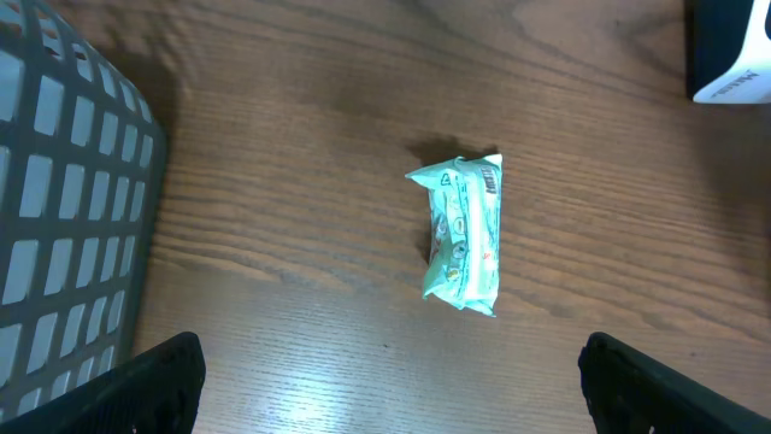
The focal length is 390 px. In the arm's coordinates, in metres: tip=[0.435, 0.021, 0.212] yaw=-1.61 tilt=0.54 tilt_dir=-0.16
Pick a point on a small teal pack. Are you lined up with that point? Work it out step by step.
Small teal pack: pixel (461, 181)
Where the gripper would land: (365, 282)
Offset right in the image ≈ 0.066 m
Offset up in the image ≈ 0.076 m
Image right, in the arm's axes = (cos(yaw), sin(yaw)) = (cos(-1.61), sin(-1.61)) = (-0.039, -0.999)
Image up, in the arm's axes = (-sin(yaw), cos(yaw)) = (0.999, -0.039)
Move = offset right × image right + offset up × image up = 0.066 × (-0.039, -0.999) + 0.076 × (0.999, -0.039) = (0.073, -0.069) m
New position = tip + move = (0.435, 0.021) + (0.073, -0.069) = (0.508, -0.048) m
Distance to move = √(0.073² + (-0.069)²) = 0.100 m
Lined up (within 0.02 m)? 0.100 ≥ 0.02, so no
